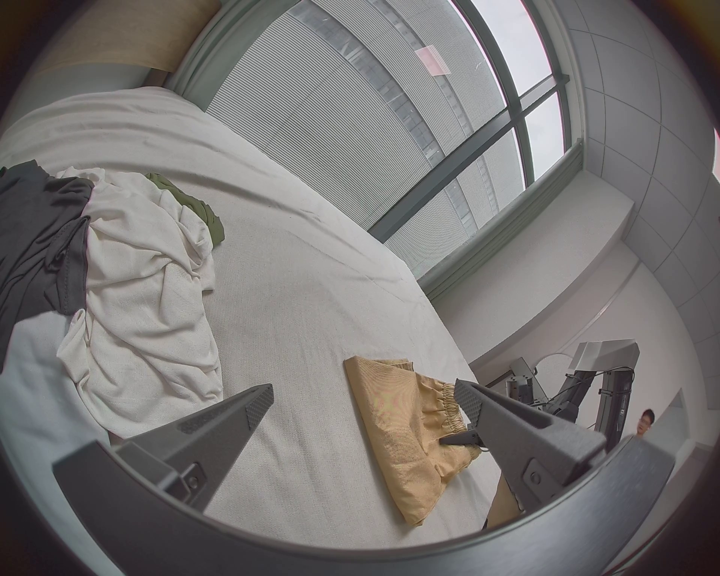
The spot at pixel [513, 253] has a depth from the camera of 168.1 centimetres.
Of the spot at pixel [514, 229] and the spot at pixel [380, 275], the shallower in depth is the spot at pixel [380, 275].
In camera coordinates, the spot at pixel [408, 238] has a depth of 152.0 centimetres.
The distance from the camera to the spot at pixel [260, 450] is 13.5 centimetres.
